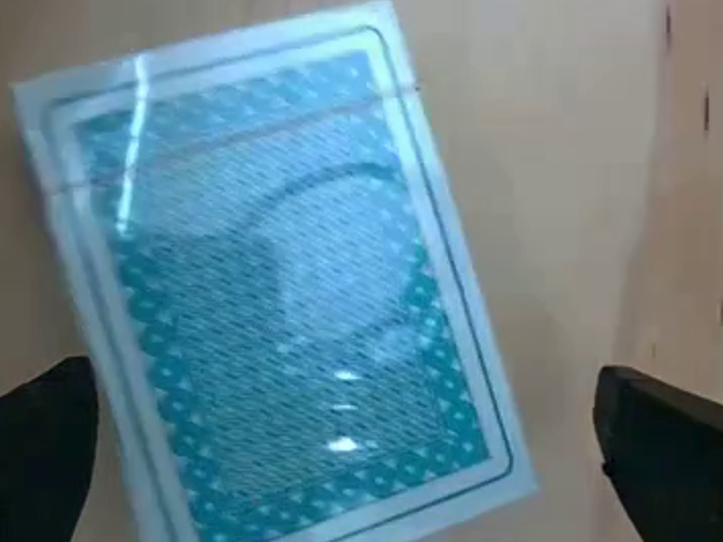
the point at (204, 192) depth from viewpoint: 100 millimeters
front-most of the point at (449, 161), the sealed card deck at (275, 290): the sealed card deck at (275, 290)
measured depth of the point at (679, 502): 90 millimeters
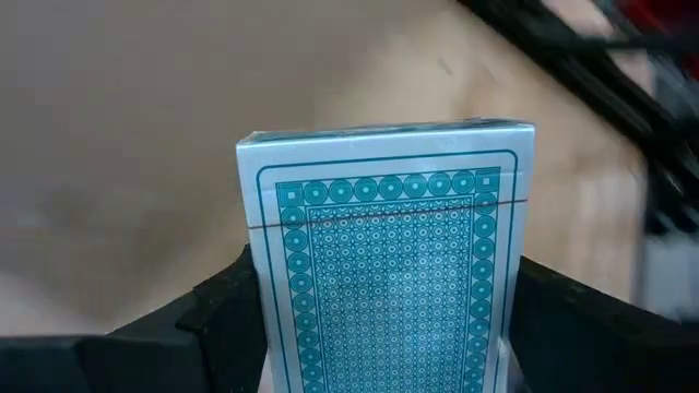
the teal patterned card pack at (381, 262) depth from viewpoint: 86 millimeters
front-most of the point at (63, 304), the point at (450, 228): the point at (450, 228)
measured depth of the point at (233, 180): 265 millimeters
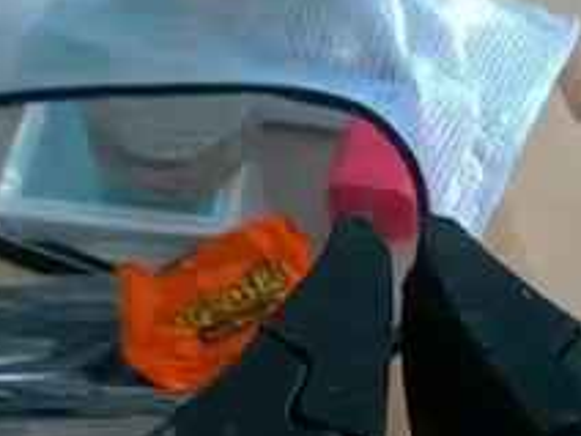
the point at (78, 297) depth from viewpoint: 336 millimeters
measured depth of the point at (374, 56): 342 millimeters
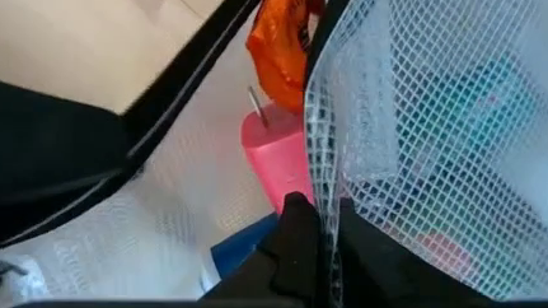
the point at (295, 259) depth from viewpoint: 71 millimeters
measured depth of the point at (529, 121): 167 millimeters
